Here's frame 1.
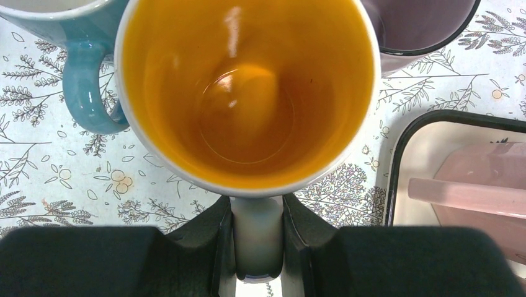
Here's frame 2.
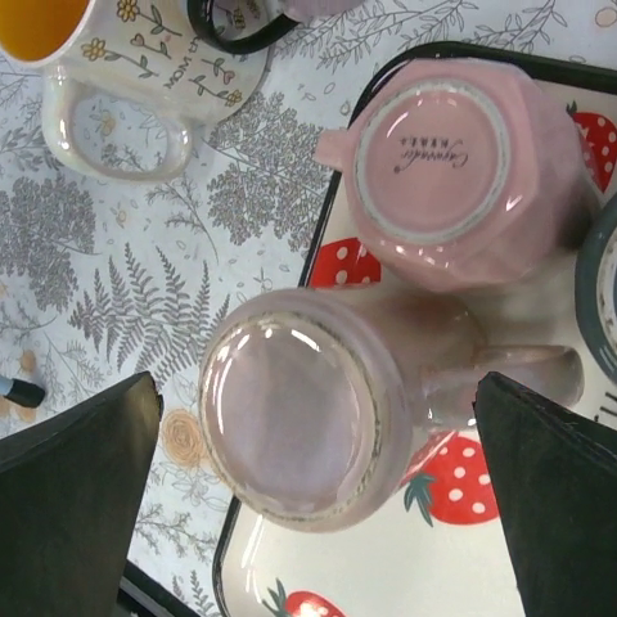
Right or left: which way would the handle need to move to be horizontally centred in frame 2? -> right
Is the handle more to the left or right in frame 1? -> left
